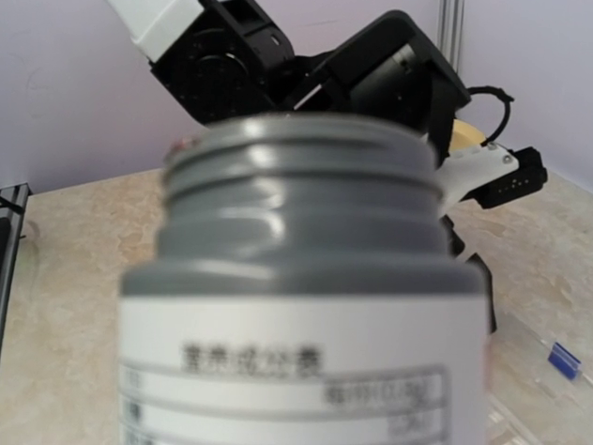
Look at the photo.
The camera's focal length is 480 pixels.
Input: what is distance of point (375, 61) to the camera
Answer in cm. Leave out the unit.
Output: 25
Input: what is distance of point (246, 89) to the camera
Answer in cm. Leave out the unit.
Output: 26
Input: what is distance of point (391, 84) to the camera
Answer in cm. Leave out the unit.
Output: 25
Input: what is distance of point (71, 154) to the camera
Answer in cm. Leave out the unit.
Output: 67
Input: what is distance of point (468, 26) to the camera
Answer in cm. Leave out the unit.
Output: 78
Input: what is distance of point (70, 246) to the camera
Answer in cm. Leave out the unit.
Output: 51
